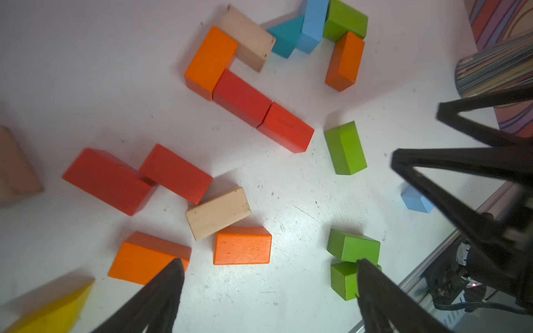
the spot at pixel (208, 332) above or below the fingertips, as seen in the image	Below
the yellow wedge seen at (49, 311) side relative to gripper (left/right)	Left
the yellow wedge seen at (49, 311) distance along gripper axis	1.9 centimeters
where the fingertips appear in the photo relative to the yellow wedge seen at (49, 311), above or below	Above
